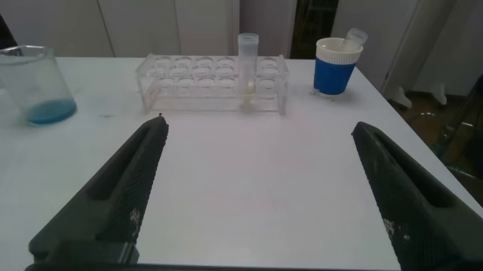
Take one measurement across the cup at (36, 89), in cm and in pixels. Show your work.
Actual size ~ 12.6 cm
Edges: (18, 45), (51, 123)
Size in pixels = sqrt((51 - 18)**2 + (123 - 45)**2) = 85 px
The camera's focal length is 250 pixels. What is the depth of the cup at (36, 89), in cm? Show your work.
Distance = focal length * actual size / size in pixels = 250 * 12.6 / 85 = 37.1 cm
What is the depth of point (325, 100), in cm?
44.9
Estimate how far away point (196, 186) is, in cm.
29.8
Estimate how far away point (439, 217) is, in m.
0.071
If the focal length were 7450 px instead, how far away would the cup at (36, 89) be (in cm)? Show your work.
Distance = focal length * actual size / size in pixels = 7450 * 12.6 / 85 = 1104.4 cm
